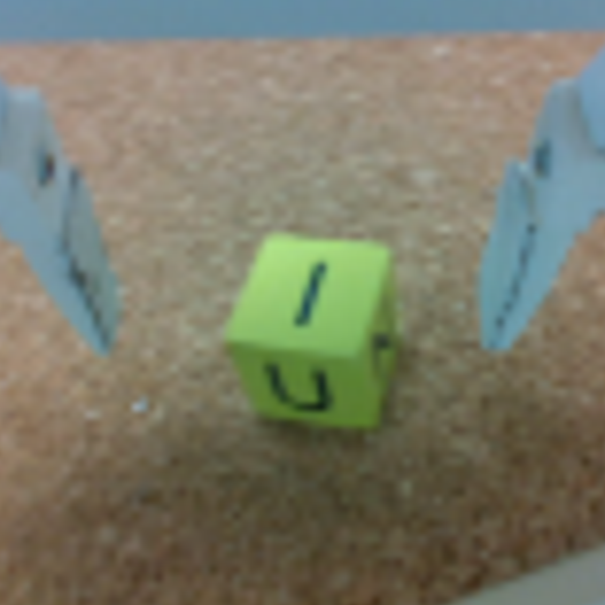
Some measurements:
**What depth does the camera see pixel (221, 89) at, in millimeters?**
324

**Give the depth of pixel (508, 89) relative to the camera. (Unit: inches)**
11.7

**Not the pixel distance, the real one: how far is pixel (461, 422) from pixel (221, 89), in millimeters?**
175

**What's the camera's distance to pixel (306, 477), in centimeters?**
21.3

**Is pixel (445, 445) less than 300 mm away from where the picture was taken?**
Yes

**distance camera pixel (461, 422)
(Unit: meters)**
0.216

